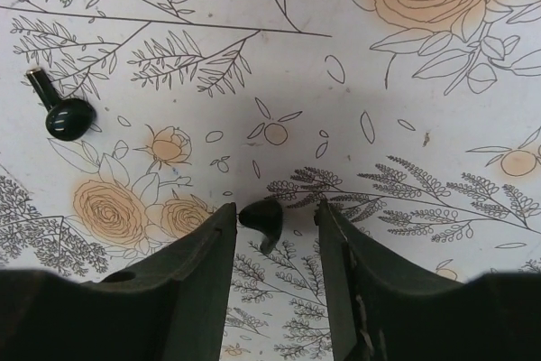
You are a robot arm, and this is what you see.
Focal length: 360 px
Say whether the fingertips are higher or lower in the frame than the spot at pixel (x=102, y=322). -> In the frame, the fingertips appear higher than the spot at pixel (x=102, y=322).
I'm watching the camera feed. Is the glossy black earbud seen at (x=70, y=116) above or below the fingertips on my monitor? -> In the image, the glossy black earbud seen at (x=70, y=116) is above the fingertips.
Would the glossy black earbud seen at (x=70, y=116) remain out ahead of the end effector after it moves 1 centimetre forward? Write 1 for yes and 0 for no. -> 1
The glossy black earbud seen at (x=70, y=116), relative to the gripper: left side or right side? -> From what I can see, left.
